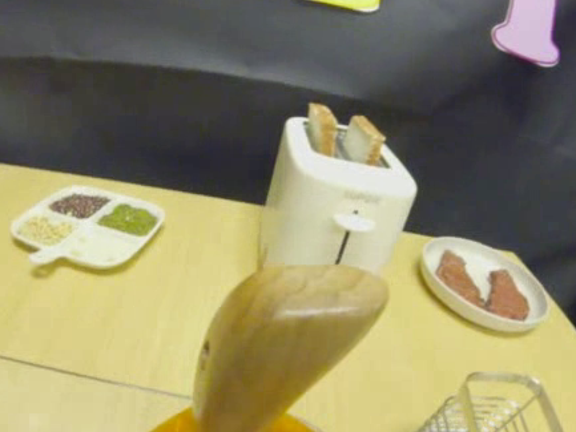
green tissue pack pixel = No green tissue pack visible
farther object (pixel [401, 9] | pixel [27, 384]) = pixel [401, 9]
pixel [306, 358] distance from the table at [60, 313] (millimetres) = 330
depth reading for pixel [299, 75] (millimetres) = 664
